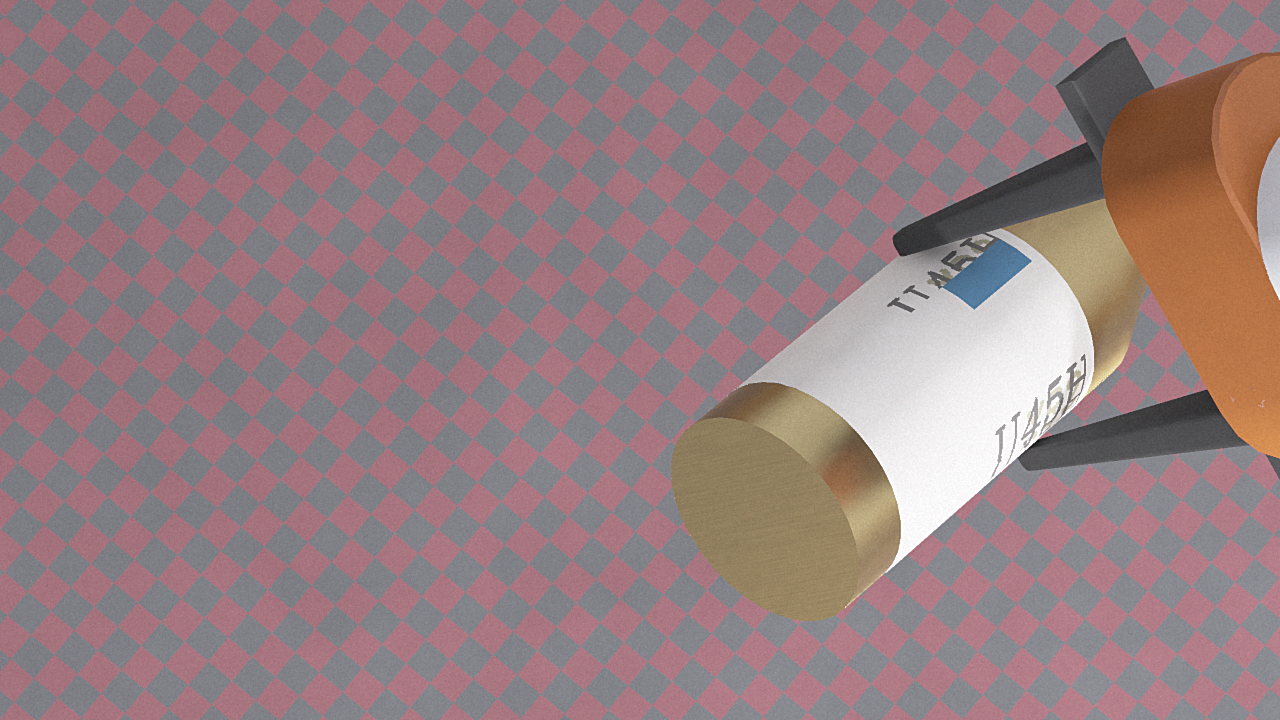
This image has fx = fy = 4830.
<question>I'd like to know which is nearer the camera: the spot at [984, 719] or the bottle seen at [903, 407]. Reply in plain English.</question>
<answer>Closer: the bottle seen at [903, 407]</answer>
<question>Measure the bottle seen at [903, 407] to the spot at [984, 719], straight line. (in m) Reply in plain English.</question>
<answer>About 0.37 m apart.</answer>
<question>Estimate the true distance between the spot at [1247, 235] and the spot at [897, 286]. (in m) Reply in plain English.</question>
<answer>roughly 0.11 m</answer>
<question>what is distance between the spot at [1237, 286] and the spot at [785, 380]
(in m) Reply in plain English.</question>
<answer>Close to 0.11 m.</answer>
